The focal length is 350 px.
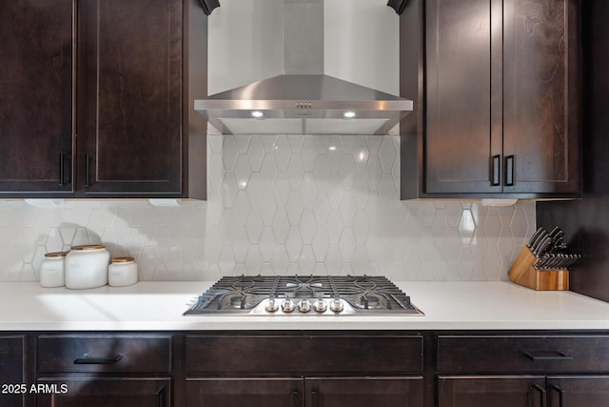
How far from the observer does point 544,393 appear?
1.31 m

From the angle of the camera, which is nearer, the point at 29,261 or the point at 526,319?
the point at 526,319

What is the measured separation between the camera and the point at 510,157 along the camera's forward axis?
5.30ft

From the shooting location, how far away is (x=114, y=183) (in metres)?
1.61

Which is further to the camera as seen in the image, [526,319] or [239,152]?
[239,152]

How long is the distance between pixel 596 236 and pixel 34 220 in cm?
287

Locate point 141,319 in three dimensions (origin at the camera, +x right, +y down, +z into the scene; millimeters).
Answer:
(-606, 431, 1306)

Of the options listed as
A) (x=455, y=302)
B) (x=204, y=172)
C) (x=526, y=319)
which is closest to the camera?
(x=526, y=319)

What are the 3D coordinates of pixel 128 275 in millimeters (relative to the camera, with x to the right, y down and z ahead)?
(-929, 383, 1860)

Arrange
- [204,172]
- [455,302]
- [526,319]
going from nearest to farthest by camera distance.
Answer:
1. [526,319]
2. [455,302]
3. [204,172]

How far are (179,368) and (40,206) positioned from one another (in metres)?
1.35

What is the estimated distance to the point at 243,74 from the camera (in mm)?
1971

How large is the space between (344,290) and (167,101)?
1.19m

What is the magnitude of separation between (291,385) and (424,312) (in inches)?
23.4

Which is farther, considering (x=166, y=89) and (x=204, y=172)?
(x=204, y=172)

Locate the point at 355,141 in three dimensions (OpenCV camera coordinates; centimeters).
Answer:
(29, -35, 198)

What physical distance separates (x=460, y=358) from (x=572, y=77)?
1.38m

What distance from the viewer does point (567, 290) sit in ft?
5.81

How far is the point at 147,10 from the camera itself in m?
1.61

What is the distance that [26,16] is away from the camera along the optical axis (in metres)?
1.59

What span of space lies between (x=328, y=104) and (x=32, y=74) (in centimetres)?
135

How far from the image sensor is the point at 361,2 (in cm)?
198

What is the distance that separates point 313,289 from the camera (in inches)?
66.6
